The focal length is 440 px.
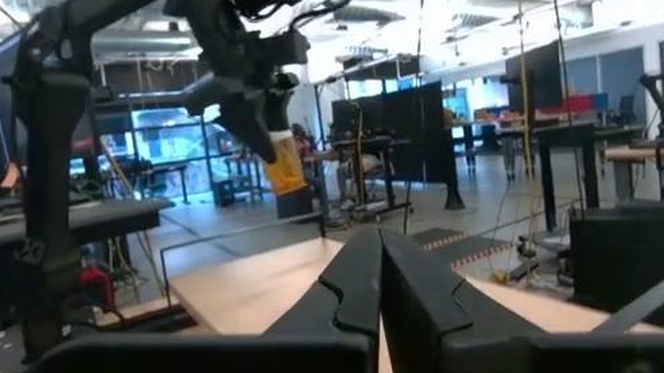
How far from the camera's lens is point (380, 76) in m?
4.931

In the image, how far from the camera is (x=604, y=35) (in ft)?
15.330

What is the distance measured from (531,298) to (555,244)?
2810 millimetres

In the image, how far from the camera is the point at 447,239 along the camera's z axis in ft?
11.535

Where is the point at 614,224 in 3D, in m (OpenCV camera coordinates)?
(1.236, 0.164, 1.876)

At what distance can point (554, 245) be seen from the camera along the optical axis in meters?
2.778

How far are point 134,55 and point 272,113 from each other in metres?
4.662

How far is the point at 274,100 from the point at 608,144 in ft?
10.269

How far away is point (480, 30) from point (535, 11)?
1.994ft

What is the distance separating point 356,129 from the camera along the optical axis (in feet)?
14.935

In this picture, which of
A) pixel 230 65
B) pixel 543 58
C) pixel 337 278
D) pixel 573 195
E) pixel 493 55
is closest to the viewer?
pixel 337 278

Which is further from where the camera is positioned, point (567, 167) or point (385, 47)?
point (385, 47)

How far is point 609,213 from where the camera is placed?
6.501ft

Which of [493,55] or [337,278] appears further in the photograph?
[493,55]

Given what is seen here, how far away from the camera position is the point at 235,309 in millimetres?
372

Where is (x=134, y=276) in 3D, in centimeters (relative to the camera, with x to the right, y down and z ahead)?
(-144.9, 65.9, 324.3)

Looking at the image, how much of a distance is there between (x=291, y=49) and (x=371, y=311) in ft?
1.448

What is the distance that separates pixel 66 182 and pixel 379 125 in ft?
13.763

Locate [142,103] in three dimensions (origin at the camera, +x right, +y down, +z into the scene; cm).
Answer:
(-197.2, -87.1, 452.3)

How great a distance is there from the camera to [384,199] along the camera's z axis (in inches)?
189.52

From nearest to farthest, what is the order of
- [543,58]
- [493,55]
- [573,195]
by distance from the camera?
[543,58]
[573,195]
[493,55]

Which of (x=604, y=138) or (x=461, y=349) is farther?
(x=604, y=138)

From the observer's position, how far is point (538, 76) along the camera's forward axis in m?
2.766
